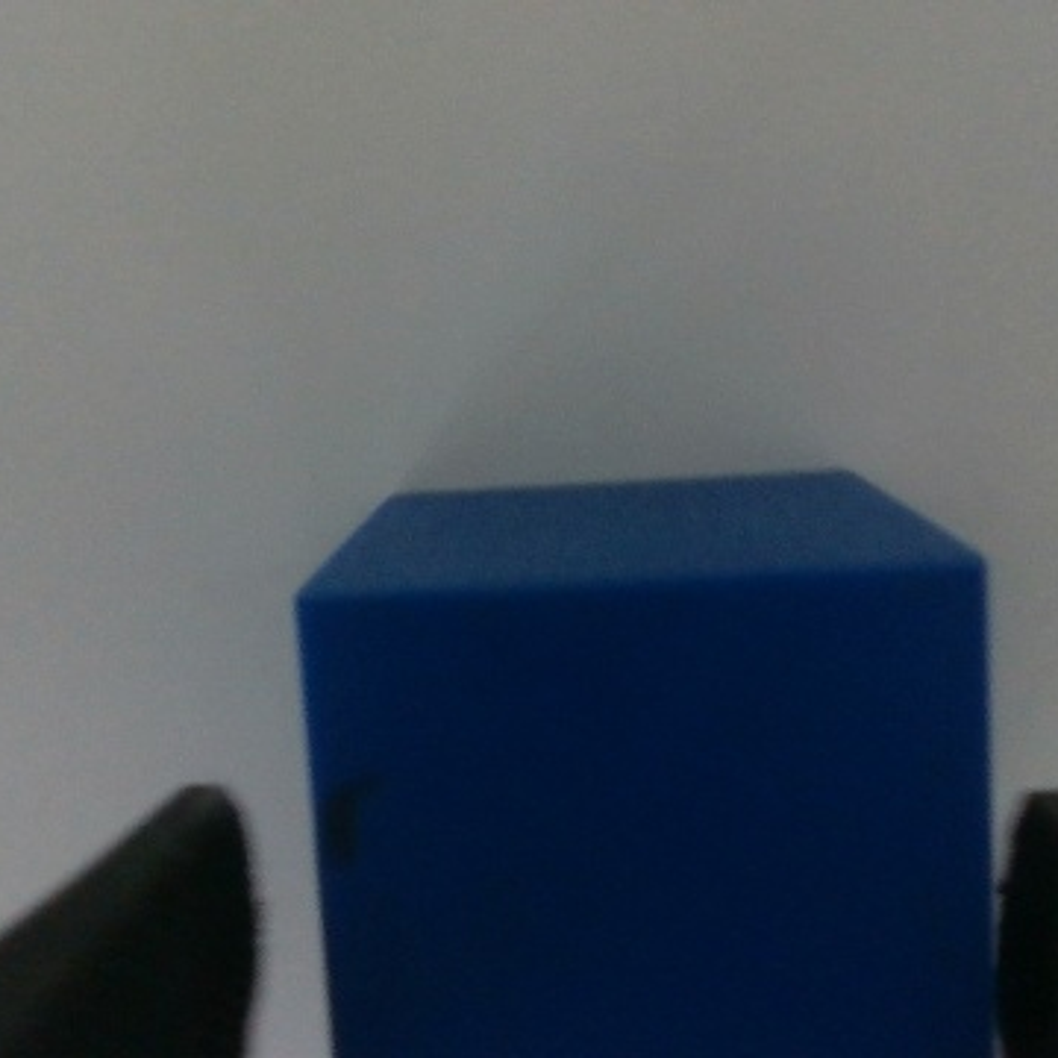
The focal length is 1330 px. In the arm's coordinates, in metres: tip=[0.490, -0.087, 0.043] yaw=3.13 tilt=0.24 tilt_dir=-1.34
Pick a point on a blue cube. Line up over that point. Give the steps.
Blue cube: pixel (645, 762)
Spot straight below the gripper: (630, 880)
Offset right in the image ≈ 0.001 m
Offset up in the image ≈ 0.013 m
Image right, in the arm's axes = (cos(yaw), sin(yaw)) = (cos(3.13), sin(3.13)) = (-1.000, 0.012)
Image up, in the arm's axes = (-sin(yaw), cos(yaw)) = (-0.012, -1.000)
Move = offset right × image right + offset up × image up = 0.001 × (-1.000, 0.012) + 0.013 × (-0.012, -1.000) = (-0.001, -0.013) m
Target = tip + move = (0.490, -0.087) + (-0.001, -0.013) = (0.489, -0.100) m
Distance to move = √((-0.001)² + (-0.013)²) = 0.013 m
Already lined up (within 0.02 m)? 0.013 < 0.02, so yes
